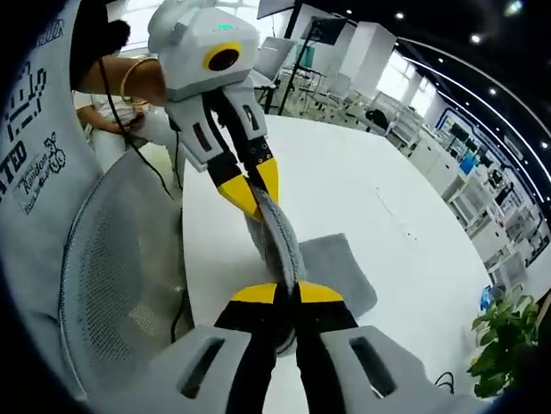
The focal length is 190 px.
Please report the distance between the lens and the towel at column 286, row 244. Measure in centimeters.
It's about 13.8 centimeters away.
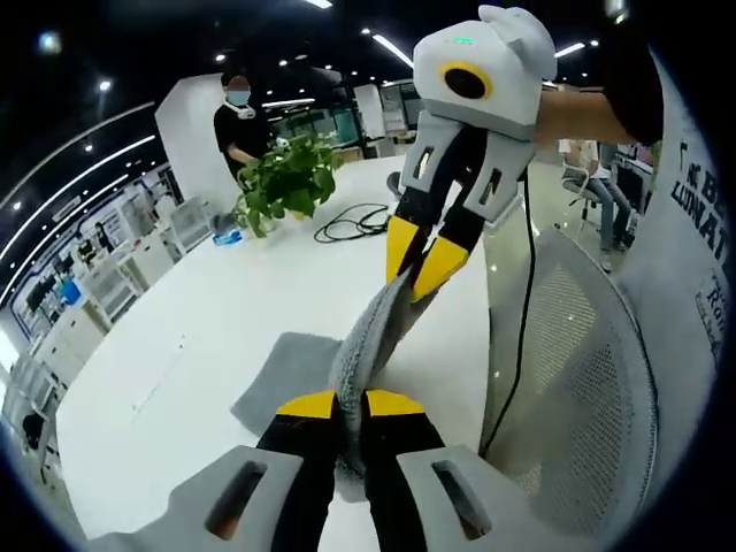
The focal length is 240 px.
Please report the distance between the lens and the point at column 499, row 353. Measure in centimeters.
It's about 29.9 centimeters away.
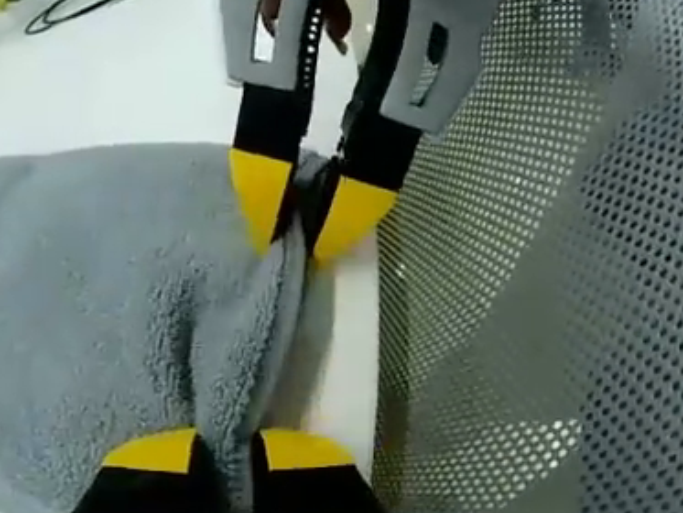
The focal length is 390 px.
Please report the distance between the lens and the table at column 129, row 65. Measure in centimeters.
It's about 26.0 centimeters away.
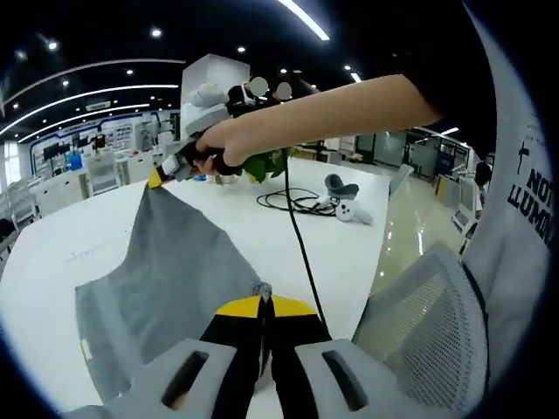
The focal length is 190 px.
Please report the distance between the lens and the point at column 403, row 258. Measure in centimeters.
It's about 176.1 centimeters away.
